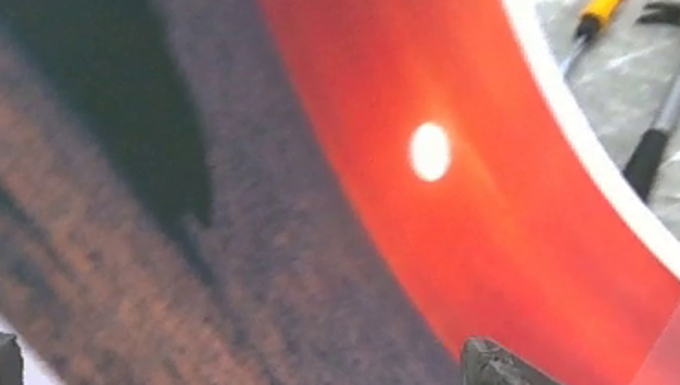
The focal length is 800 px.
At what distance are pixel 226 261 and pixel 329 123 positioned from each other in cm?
6.8

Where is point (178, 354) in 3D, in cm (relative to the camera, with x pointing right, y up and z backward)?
(-5.2, -5.2, -25.0)

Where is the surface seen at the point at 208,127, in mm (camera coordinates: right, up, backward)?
(-43, 21, -256)

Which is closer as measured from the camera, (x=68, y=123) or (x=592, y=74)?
(x=68, y=123)

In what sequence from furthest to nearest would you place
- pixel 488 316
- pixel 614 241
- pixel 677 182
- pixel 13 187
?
pixel 677 182
pixel 614 241
pixel 488 316
pixel 13 187

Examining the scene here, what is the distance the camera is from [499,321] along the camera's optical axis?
0.376m

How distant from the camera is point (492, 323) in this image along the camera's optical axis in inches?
14.66

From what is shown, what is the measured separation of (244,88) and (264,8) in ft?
0.093

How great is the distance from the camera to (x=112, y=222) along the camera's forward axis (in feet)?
0.755

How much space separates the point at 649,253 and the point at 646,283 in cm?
1.6

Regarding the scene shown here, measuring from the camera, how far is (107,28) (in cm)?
22.6

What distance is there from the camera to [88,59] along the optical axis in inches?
8.75

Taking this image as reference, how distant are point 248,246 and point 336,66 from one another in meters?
0.077

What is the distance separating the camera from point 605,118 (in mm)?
522

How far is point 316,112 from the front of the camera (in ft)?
0.963

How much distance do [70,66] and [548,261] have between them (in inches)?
10.29

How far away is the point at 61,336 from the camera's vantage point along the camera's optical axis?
21.8 centimetres

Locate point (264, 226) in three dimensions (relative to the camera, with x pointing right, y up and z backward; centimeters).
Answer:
(-2.7, -1.2, -27.6)

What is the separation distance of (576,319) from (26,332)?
291 millimetres

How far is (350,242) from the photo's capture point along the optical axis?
1.015 feet

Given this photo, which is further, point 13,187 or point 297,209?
point 297,209

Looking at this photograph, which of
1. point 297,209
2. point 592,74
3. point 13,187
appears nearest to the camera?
point 13,187

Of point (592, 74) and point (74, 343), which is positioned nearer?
point (74, 343)
